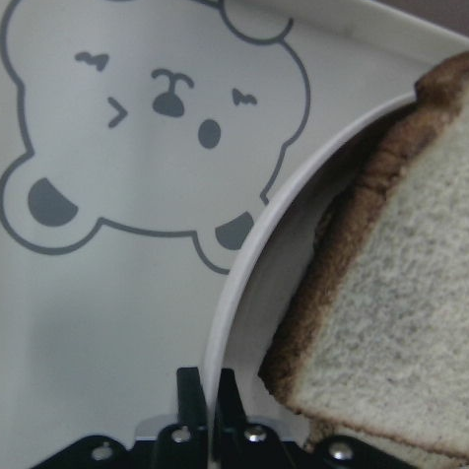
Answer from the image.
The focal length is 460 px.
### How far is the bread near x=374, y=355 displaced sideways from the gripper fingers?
right by 5.3 centimetres

